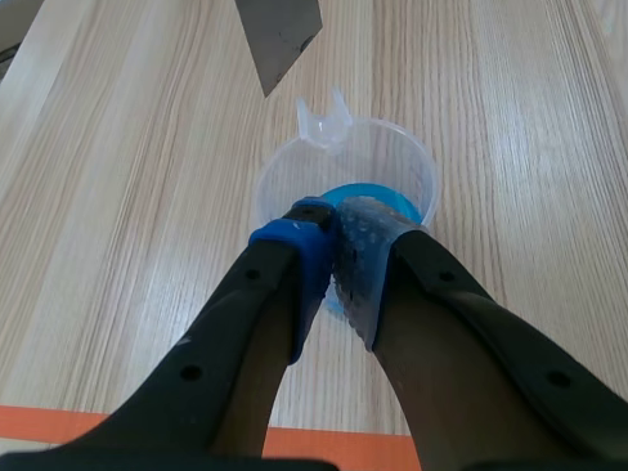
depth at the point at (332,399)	28.6 centimeters
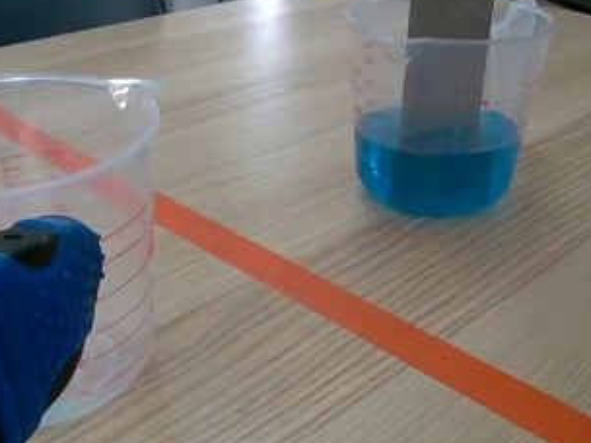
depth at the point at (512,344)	27.1 centimeters
